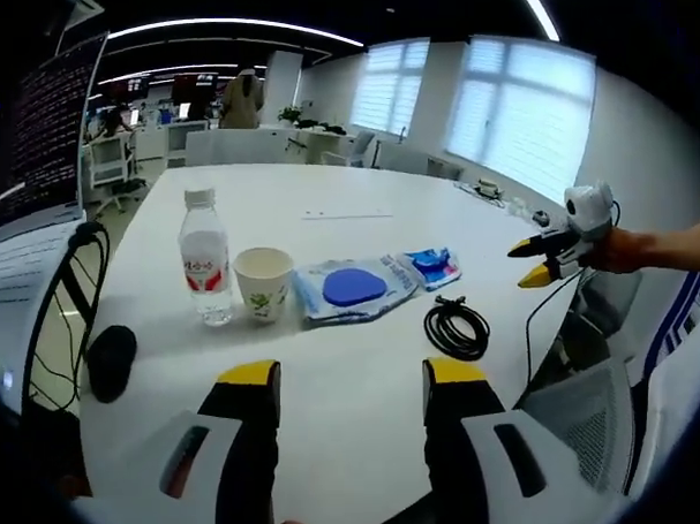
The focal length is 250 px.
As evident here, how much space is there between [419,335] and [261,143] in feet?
3.700

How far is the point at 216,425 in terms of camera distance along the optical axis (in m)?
0.056

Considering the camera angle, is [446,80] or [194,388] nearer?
[194,388]

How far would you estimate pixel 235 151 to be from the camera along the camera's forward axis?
0.984 m

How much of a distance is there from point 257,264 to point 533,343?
48.8 cm

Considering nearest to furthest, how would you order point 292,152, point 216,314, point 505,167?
point 216,314 → point 505,167 → point 292,152

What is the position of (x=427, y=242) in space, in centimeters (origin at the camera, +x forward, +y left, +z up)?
(60.8, -20.0, 5.0)

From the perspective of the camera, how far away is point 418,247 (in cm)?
57.2

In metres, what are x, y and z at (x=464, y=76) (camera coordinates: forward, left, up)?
(2.109, -1.412, 2.285)

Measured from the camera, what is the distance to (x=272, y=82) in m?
4.517

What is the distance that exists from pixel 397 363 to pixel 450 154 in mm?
2992

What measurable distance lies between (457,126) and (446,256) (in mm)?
2759

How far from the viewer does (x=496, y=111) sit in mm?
1944

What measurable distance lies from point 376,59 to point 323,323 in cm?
481.0

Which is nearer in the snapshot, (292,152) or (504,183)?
(504,183)

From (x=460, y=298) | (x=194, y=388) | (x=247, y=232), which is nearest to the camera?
(x=194, y=388)

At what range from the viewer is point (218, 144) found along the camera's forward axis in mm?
922

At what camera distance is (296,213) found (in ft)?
1.956

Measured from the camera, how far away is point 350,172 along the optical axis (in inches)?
44.28

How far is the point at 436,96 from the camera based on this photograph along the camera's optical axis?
8.348 ft

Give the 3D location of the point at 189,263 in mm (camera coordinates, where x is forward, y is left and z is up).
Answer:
(212, 165, -2)

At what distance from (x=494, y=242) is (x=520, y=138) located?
2.060 metres

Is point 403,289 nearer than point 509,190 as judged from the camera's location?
Yes
